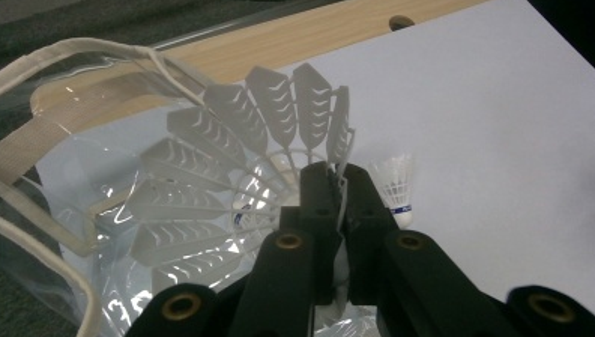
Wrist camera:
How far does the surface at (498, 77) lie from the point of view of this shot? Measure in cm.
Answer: I'd estimate 50.1cm.
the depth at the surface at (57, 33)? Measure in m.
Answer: That's 1.209m.
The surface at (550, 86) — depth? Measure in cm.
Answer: The camera is 50.8cm from the surface at (550, 86).
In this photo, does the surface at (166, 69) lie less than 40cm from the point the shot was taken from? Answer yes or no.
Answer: yes
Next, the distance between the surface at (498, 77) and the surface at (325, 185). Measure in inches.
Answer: Roughly 20.6in.
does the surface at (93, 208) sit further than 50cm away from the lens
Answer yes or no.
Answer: no
